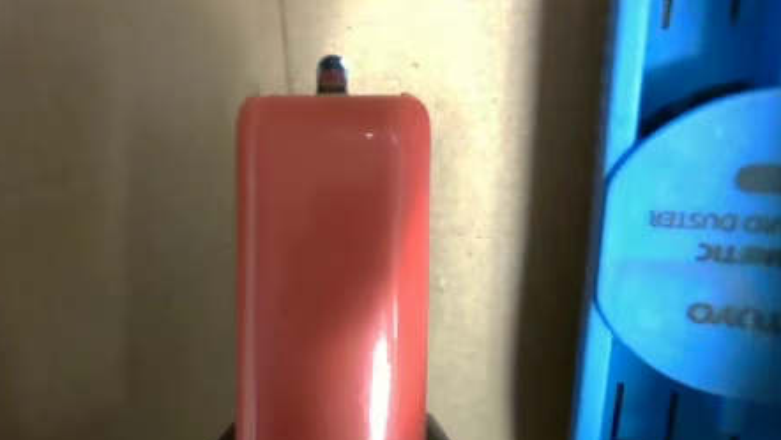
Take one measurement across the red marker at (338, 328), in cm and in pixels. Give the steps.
Real size ≈ 2.2 cm
Endpoints: (238, 328), (427, 329)
Apparent size = √((427 − 238)² + (329 − 328)²) = 189 px
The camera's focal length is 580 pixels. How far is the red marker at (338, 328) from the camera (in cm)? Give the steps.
Distance = focal length × real size / apparent size = 580 × 2.2 / 189 = 6.8 cm
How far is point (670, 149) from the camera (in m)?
0.092
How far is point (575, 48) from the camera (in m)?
0.118
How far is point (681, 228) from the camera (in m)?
0.094
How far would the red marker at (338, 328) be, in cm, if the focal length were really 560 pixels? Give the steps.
Distance = focal length × real size / apparent size = 560 × 2.2 / 189 = 6.5 cm
